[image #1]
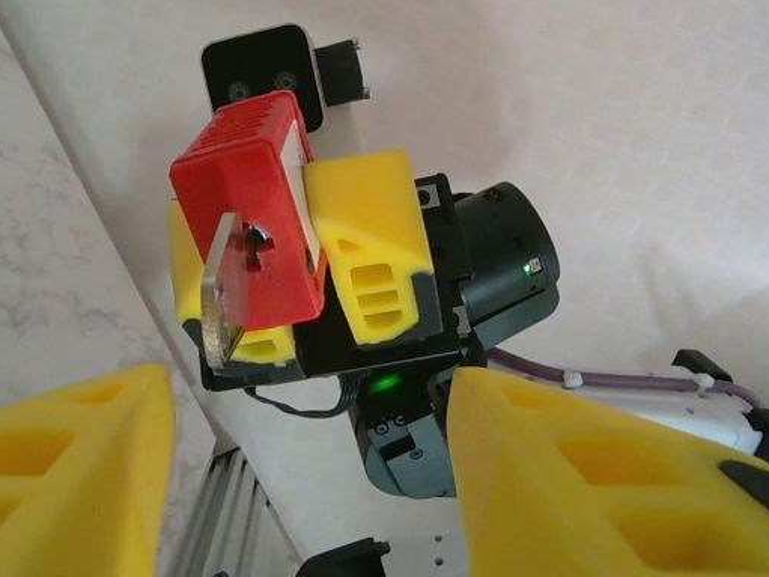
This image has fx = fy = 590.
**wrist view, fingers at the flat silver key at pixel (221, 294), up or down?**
up

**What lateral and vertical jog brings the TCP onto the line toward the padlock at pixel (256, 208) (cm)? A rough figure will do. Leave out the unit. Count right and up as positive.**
[-1, 2]

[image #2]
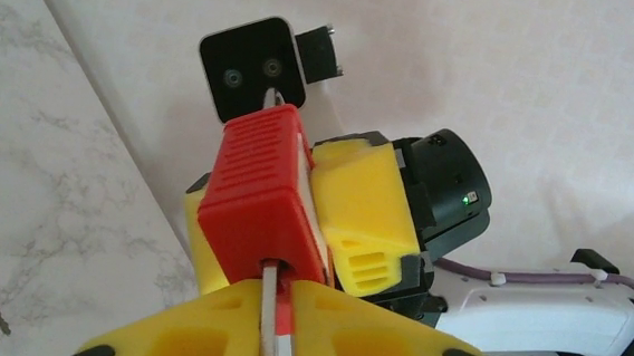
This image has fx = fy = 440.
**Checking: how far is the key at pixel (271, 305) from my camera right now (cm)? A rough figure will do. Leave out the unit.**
8

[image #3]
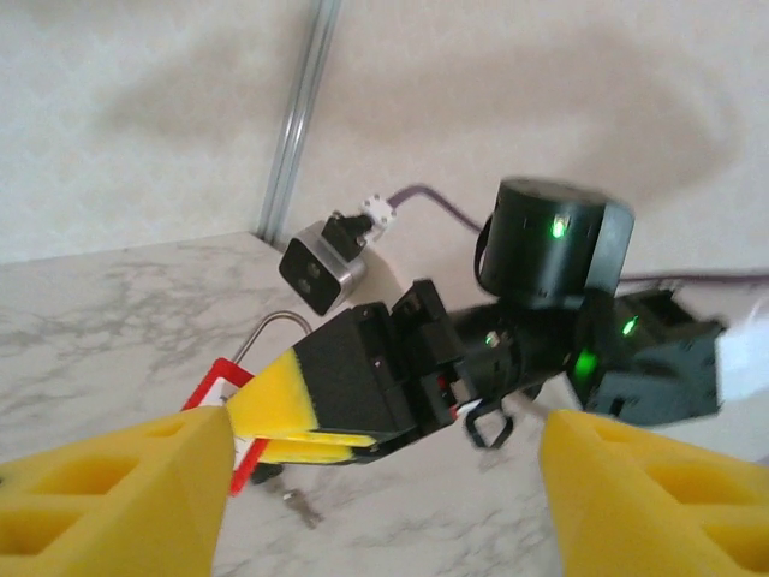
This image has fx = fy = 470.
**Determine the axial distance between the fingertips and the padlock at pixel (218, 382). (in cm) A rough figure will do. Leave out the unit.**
9

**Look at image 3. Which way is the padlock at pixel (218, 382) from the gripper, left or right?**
left

